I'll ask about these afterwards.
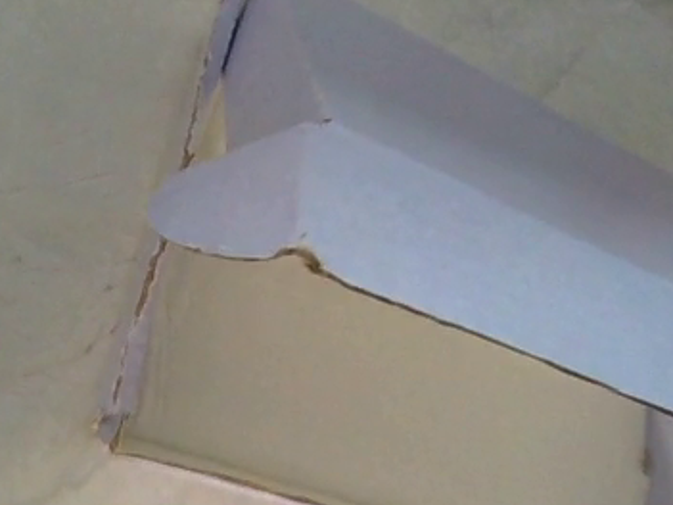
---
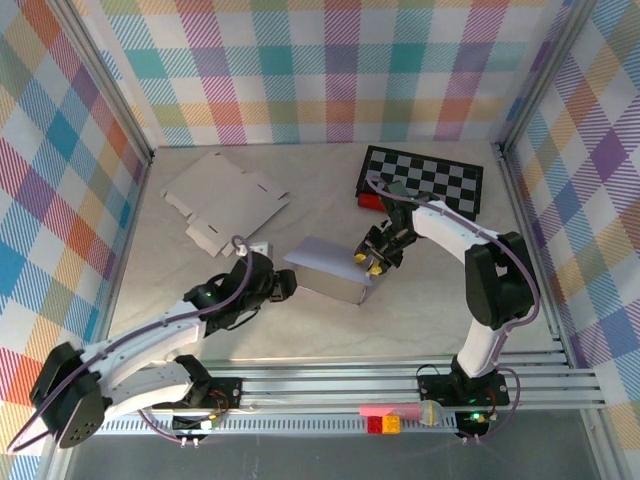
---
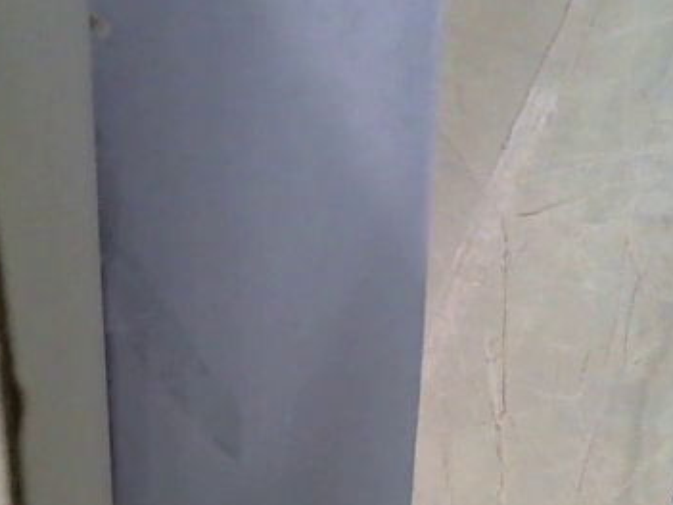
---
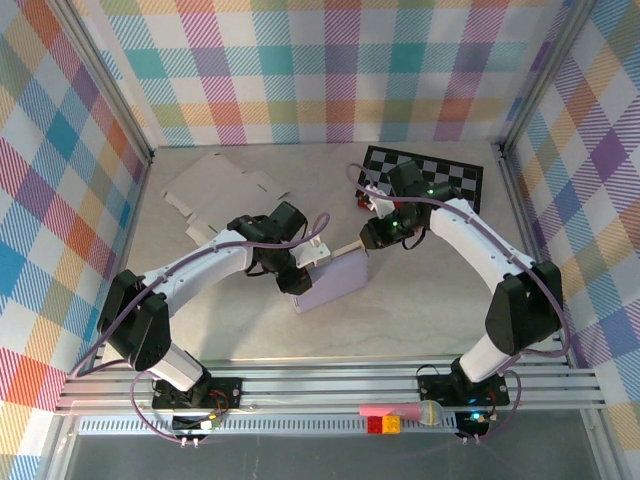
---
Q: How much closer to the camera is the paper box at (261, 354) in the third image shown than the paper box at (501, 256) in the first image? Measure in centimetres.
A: 6.0
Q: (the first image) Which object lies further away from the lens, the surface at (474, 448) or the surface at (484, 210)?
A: surface at (474, 448)
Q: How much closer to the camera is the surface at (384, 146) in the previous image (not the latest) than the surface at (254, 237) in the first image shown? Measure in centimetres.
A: 4.3
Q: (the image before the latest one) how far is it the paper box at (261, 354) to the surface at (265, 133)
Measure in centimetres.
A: 1.7
